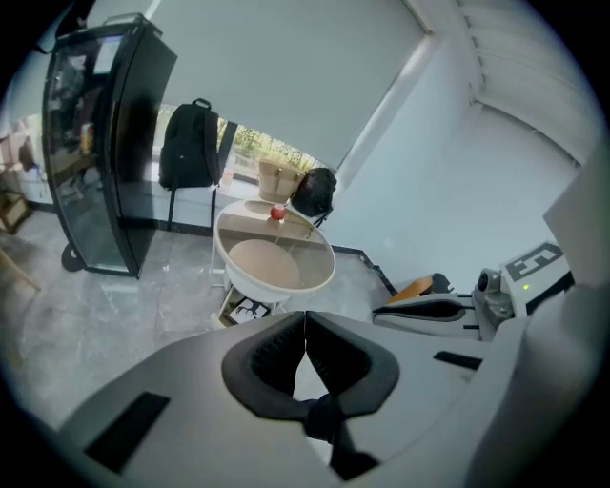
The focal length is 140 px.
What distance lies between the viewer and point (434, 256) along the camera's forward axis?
1.41 m

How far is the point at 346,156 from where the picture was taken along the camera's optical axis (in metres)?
1.24

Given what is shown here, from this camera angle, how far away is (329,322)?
0.09 metres

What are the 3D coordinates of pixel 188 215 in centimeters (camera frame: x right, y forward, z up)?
(-84.1, 85.0, 18.5)

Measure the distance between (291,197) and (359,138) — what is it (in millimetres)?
847

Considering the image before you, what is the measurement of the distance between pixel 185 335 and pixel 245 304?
360mm

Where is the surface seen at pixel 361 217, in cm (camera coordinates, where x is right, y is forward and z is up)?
(62.0, 156.2, 27.3)

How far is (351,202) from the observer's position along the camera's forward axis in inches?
53.11

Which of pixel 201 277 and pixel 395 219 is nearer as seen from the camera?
pixel 201 277

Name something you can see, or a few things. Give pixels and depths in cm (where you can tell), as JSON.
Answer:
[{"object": "red apple", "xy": [277, 214], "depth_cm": 76.4}, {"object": "round white-rimmed table", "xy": [277, 291], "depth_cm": 48.7}, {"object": "black glass-fronted cabinet", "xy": [96, 144]}]

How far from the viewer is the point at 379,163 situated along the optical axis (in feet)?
3.67

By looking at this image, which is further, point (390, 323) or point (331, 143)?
point (331, 143)

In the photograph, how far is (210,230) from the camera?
39.40 inches

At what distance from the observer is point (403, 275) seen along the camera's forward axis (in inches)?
66.34

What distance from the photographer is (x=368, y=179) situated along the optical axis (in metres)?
1.21

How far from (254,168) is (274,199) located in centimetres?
39.9

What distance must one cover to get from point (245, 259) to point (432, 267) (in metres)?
1.98

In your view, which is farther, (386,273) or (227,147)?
(386,273)
